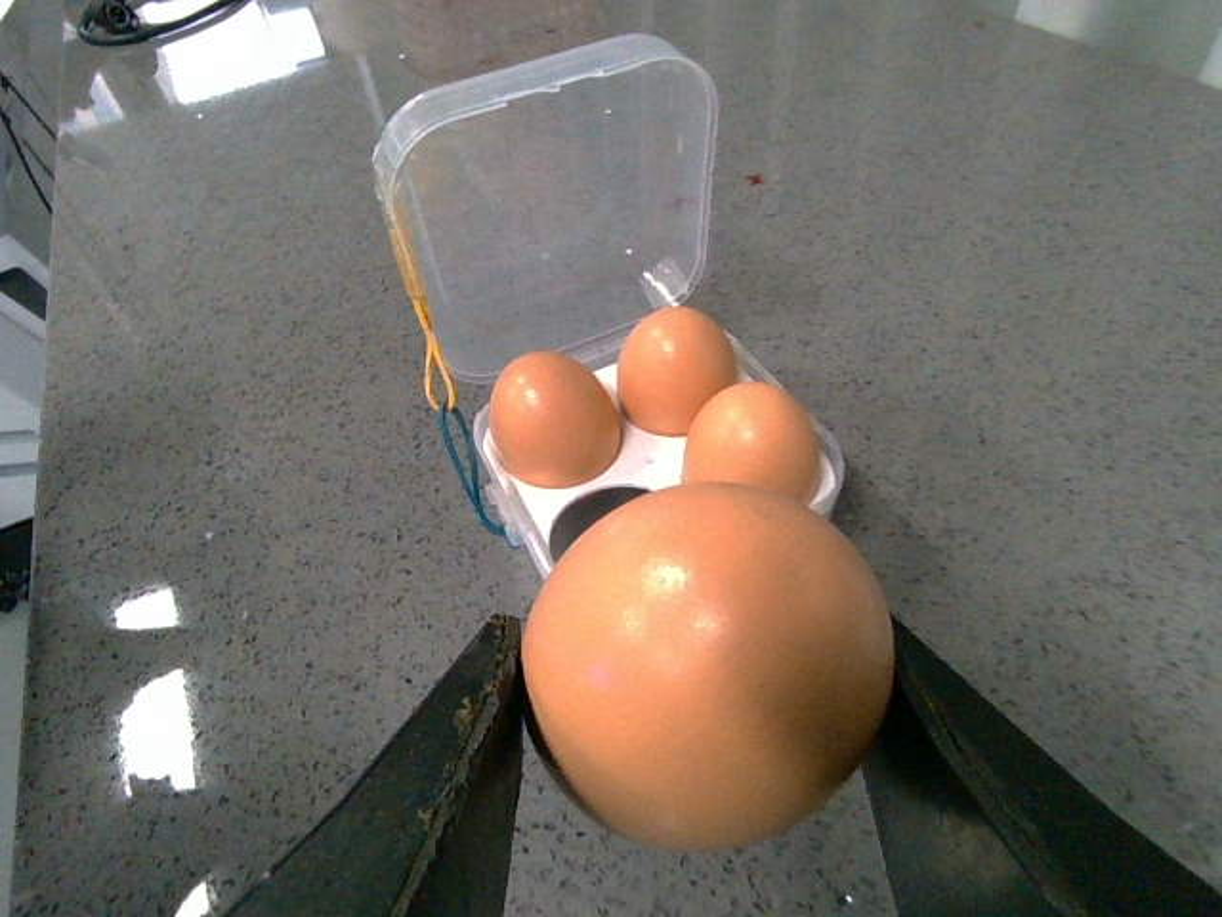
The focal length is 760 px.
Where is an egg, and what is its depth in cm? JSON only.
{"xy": [711, 654], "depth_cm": 7.4}
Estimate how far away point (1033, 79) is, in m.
0.468
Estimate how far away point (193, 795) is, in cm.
21.7
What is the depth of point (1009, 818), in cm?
6.5
